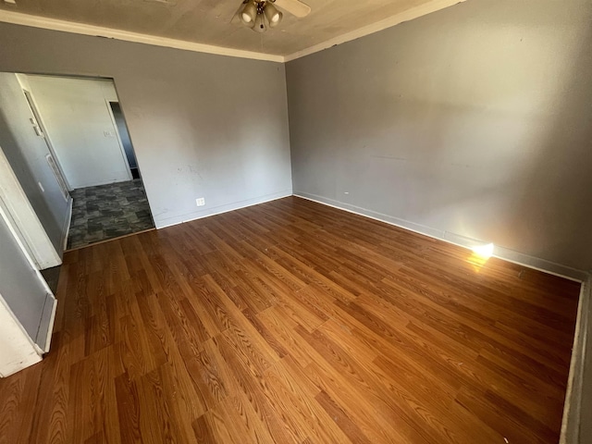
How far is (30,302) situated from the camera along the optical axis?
1574 mm

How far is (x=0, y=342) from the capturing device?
4.22 feet

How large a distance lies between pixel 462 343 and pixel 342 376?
799 mm

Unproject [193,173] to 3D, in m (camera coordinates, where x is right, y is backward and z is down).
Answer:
(-1.54, -3.44, -0.73)

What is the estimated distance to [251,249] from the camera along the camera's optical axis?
2.65 m

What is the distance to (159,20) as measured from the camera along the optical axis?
2.31m

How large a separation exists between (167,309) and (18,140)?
3.12 metres

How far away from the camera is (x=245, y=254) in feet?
8.33

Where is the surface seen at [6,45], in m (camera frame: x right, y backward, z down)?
(-2.67, -2.11, -1.63)

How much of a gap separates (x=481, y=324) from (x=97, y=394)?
7.69 feet

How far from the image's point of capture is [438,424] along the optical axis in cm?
105

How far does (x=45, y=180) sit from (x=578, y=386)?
566 centimetres

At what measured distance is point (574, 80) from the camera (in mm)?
1646

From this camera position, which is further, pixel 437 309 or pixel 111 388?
pixel 437 309

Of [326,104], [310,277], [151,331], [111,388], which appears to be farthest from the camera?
[326,104]

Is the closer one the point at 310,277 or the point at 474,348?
the point at 474,348

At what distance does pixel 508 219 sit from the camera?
7.01 feet

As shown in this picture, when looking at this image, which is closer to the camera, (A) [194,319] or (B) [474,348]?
(B) [474,348]

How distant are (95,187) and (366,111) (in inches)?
259

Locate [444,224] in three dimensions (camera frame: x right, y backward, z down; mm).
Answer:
(1675, -2584, 26)

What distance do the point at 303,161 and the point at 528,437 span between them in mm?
3838

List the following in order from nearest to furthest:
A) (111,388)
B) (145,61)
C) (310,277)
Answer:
1. (111,388)
2. (310,277)
3. (145,61)

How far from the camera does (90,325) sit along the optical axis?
5.51ft
